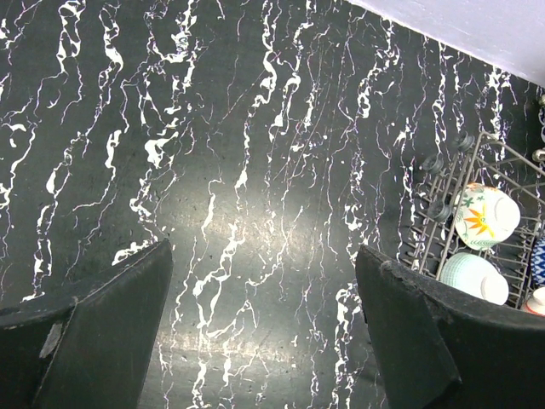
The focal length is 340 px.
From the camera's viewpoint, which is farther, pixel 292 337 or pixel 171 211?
pixel 292 337

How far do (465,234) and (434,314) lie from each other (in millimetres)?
574

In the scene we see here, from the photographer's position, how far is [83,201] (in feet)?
1.37

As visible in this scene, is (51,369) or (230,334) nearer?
(51,369)

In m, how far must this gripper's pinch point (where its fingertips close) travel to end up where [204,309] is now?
0.33

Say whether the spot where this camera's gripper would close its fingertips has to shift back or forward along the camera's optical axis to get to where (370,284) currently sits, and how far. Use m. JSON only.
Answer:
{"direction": "back", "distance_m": 0.023}

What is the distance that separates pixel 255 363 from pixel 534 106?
2.467ft

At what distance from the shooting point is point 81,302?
0.260ft

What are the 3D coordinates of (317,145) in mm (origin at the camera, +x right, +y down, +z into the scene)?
(80, -97, 525)

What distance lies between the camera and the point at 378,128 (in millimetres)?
564

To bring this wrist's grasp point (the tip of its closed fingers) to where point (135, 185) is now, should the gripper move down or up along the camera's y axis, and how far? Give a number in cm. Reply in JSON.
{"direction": "up", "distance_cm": 4.7}

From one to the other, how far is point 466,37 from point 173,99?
55.3 cm

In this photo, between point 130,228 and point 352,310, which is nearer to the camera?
point 130,228

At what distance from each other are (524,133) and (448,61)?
225 millimetres

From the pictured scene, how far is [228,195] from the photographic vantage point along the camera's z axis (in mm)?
473

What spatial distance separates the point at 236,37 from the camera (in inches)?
19.83

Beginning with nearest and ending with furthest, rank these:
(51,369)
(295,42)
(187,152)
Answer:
(51,369) < (187,152) < (295,42)

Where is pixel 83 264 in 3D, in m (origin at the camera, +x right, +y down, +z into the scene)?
(-0.225, 0.071, 0.409)

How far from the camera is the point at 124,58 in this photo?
45.0 cm

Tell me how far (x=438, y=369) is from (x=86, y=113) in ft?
1.55

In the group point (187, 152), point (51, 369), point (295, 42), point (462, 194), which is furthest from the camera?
point (295, 42)

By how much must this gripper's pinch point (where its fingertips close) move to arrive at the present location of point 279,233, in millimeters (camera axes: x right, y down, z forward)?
(21, 19, 341)

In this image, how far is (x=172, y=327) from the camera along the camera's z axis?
43.2cm

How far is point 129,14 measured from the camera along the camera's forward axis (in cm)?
45.8

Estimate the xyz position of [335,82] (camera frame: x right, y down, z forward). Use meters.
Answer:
(0.113, -0.205, 0.548)

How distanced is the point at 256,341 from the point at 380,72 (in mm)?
486

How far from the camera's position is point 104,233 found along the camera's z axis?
1.377 ft
